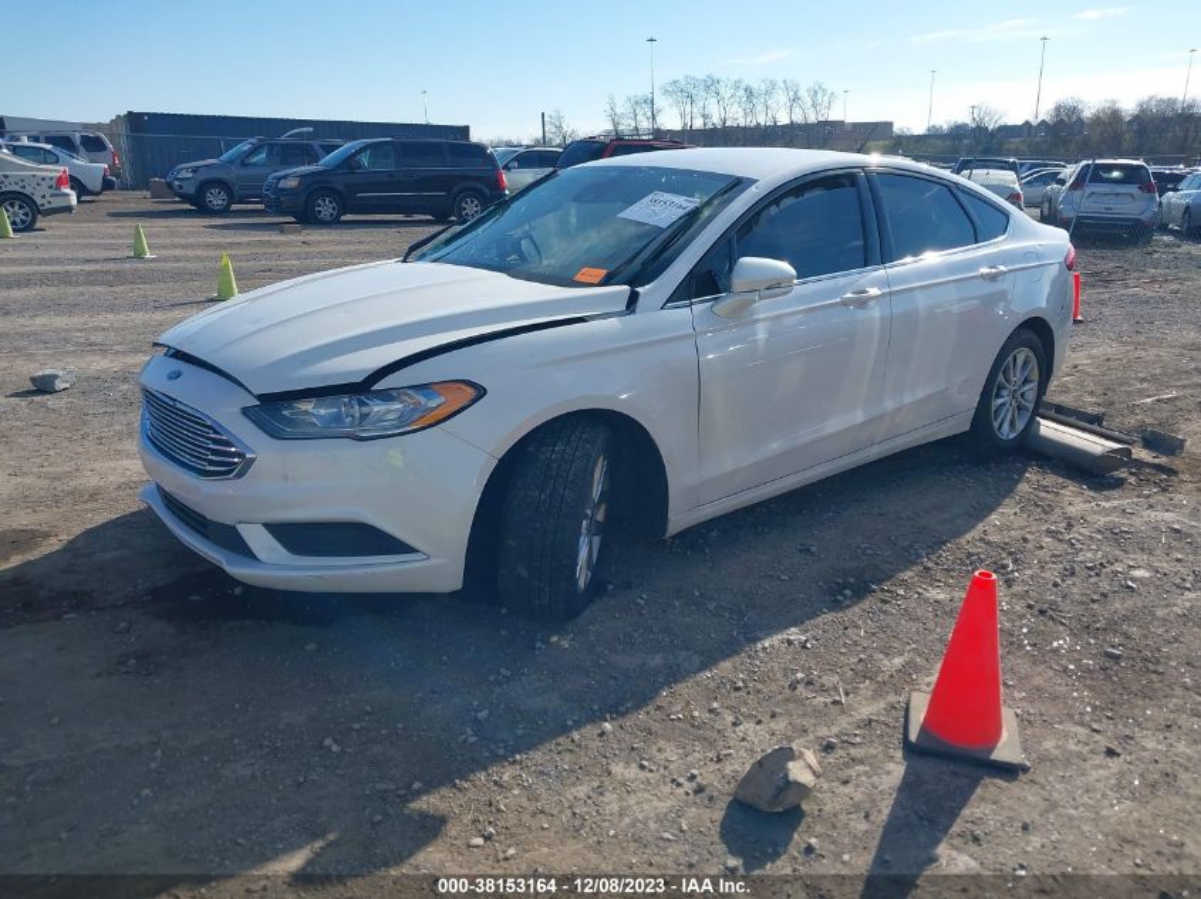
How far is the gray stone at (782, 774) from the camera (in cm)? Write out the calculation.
Edges: (738, 782), (816, 782)
Physical size ~ 22.4 cm
Size in pixels = 816 - 738 = 78 px
Focal length ~ 990 px
Depth = focal length * physical size / size in pixels = 990 * 22.4 / 78 = 284.3 cm
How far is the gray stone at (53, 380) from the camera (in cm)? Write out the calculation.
Edges: (29, 381), (72, 381)
Physical size ~ 29.7 cm
Size in pixels = 72 - 29 = 43 px
Depth = focal length * physical size / size in pixels = 990 * 29.7 / 43 = 683.8 cm
